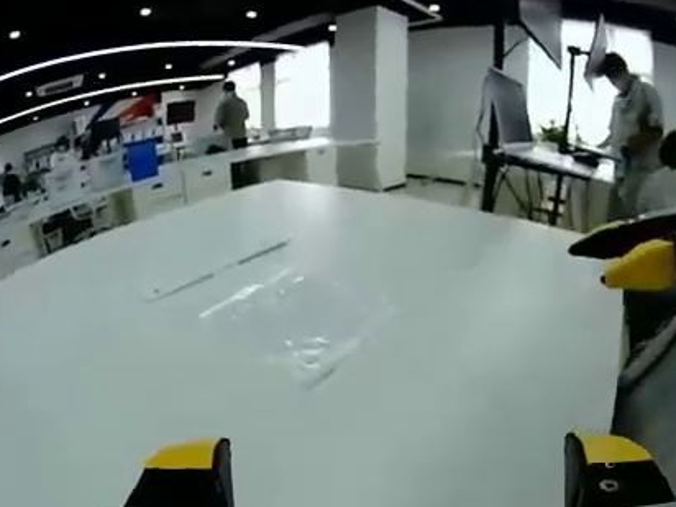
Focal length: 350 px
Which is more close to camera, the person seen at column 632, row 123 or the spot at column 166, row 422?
The spot at column 166, row 422
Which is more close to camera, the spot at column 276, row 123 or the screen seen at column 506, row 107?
The screen seen at column 506, row 107
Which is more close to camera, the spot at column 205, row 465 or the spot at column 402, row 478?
The spot at column 205, row 465
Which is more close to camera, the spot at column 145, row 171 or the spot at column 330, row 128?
The spot at column 145, row 171
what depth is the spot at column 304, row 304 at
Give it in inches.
17.6 inches
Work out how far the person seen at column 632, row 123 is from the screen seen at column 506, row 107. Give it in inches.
53.7 inches
